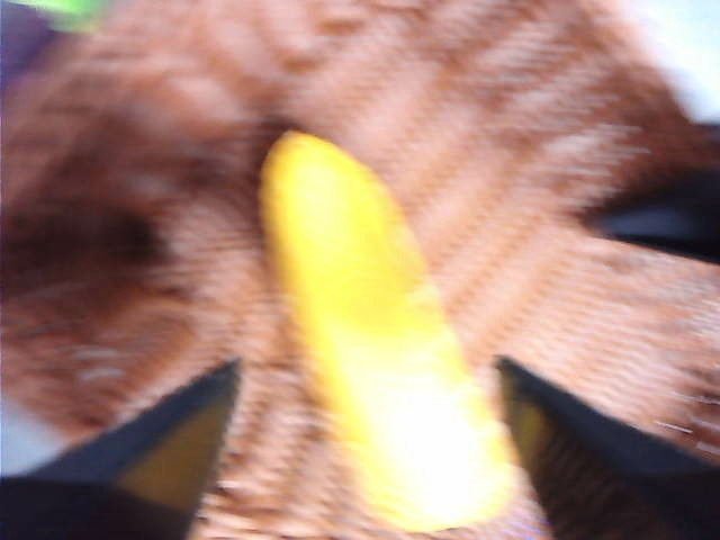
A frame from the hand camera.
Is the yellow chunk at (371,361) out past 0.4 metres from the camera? no
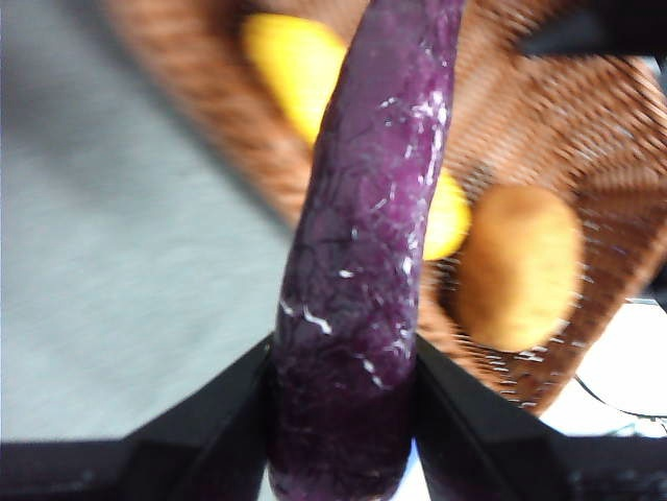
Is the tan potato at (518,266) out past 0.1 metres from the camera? yes
